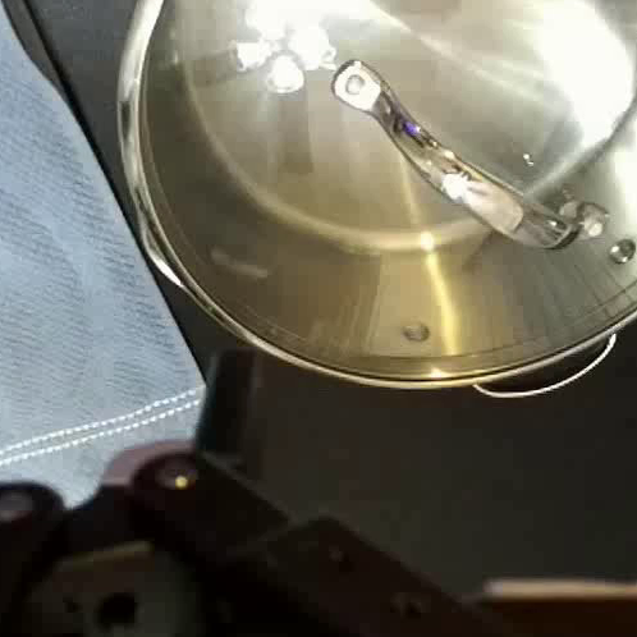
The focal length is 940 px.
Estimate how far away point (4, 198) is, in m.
0.46
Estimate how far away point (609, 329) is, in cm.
41.6
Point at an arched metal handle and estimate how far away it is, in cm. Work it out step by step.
Location: (461, 175)
Edges: (331, 87), (577, 238)
Size in pixels = sqrt((577 - 331)**2 + (238 - 87)**2) = 289 px
Physical size ~ 9.9 cm
Distance from the camera = focal length * physical size / size in pixels = 940 * 9.9 / 289 = 32.2 cm
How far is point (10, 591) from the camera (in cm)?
9.4
